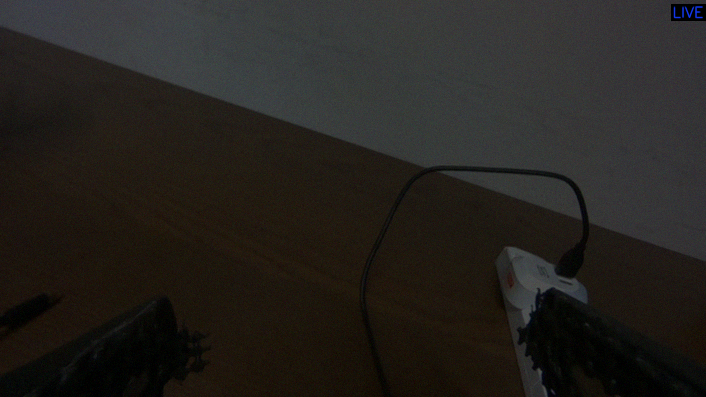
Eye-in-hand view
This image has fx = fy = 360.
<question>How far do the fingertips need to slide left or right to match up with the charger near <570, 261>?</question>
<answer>8 in right</answer>
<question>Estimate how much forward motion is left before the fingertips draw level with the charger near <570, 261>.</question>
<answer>8 in</answer>
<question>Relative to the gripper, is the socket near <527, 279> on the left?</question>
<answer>no</answer>
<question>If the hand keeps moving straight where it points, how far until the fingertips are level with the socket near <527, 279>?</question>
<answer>8 in</answer>
